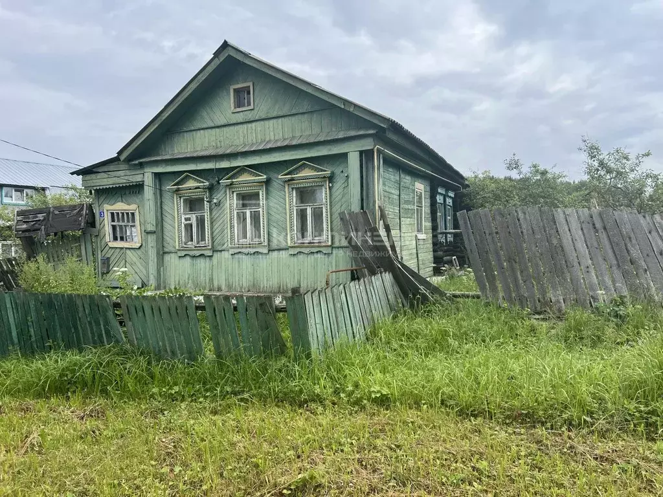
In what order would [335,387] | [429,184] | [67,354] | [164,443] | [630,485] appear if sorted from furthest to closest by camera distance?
1. [429,184]
2. [67,354]
3. [335,387]
4. [164,443]
5. [630,485]

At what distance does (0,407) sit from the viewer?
386 centimetres

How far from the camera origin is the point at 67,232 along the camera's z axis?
36.6 feet

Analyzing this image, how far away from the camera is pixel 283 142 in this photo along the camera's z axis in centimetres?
844

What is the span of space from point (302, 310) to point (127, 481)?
1.87 m

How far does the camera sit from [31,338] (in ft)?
16.2

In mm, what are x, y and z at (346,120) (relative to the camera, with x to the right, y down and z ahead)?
(313, -2630, 7957)

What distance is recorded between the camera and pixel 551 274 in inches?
205

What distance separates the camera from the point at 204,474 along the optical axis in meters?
2.55

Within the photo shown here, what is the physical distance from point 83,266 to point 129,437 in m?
7.61

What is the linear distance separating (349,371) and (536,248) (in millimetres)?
3308

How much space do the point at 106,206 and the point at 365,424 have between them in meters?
10.7

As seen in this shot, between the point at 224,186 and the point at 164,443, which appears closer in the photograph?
the point at 164,443

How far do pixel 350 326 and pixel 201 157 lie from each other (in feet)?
21.8

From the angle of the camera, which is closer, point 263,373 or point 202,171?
point 263,373

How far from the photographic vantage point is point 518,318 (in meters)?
5.07

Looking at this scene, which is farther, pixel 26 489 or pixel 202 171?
pixel 202 171

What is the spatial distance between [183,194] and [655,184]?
47.9 ft

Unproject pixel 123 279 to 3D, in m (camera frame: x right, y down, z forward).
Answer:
(-5.00, 0.75, 9.30)

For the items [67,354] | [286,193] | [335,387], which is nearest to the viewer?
[335,387]

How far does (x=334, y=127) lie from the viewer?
26.6 feet

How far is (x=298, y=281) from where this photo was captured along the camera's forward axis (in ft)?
28.0

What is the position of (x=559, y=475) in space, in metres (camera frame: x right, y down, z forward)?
(1.38, 1.37, 2.34)
